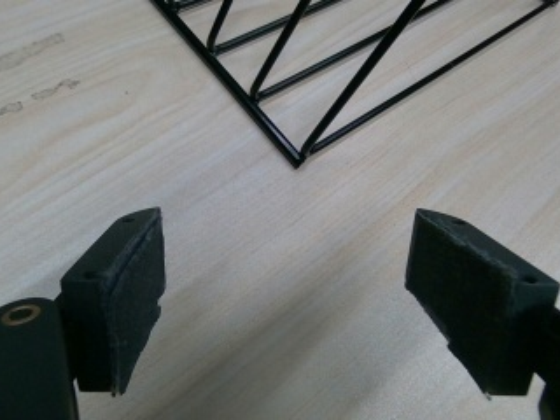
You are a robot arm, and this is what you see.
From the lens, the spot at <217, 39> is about 17 cm away.
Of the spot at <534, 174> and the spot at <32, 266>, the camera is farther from the spot at <534, 174>.
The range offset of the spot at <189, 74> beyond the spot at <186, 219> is 3 cm.
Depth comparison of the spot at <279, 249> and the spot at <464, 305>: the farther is the spot at <279, 249>.
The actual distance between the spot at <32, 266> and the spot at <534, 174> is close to 20 cm.
